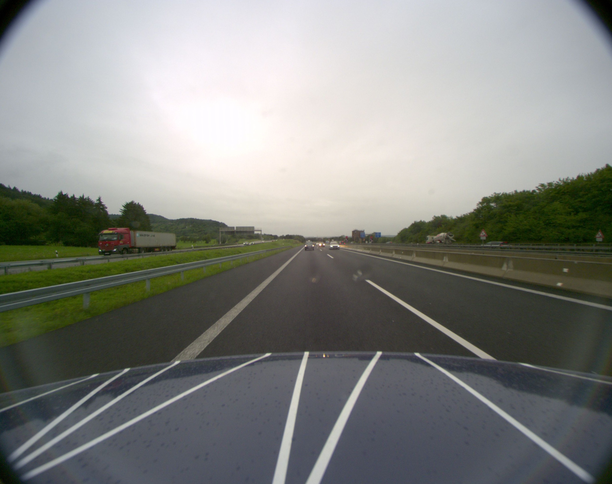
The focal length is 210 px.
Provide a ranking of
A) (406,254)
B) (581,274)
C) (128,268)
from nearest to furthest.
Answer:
(581,274) → (128,268) → (406,254)

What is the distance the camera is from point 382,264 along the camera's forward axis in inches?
568

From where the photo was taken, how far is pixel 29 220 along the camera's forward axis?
60134mm

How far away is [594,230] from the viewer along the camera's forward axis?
3344 centimetres

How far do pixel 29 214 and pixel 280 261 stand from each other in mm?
86935

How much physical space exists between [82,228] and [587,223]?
114 metres

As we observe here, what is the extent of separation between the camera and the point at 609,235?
31.4 meters

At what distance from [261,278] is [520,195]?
63.0 meters

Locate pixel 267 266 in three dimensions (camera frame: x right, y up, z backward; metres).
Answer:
(-2.84, -1.57, -15.49)

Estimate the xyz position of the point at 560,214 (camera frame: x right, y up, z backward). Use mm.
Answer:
(45445, 5424, -38612)

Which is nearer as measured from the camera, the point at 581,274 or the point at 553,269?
the point at 581,274

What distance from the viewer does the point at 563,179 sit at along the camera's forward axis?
140 ft

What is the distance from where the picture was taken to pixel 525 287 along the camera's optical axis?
22.7ft

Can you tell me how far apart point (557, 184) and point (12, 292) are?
7098cm

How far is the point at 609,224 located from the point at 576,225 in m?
3.79

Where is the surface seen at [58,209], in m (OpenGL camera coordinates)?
(-73.43, 10.10, -63.38)

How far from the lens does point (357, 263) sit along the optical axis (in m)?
15.7

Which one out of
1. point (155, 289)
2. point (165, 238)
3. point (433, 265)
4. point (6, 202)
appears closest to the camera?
point (155, 289)

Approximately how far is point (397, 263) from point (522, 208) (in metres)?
53.3

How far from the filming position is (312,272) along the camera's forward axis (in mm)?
11571

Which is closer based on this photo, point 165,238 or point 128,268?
point 128,268

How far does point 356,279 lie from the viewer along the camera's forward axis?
9.12 m

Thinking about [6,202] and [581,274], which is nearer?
[581,274]
